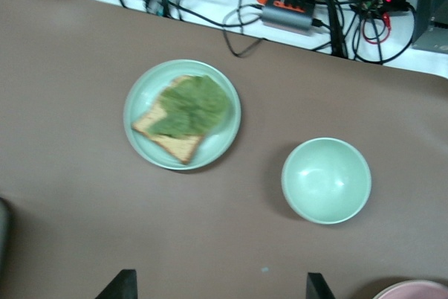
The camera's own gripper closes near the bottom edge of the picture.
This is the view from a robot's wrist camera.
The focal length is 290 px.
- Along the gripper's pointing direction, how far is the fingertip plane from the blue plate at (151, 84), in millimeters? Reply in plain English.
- Depth-wise, along the approach, the blue plate at (151, 84) lies in front of the fingers by 362 millimeters.
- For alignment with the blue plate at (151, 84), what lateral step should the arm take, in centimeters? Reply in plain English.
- Lining my fingers up with the blue plate at (151, 84) takes a sideways move of 15 centimeters to the left.
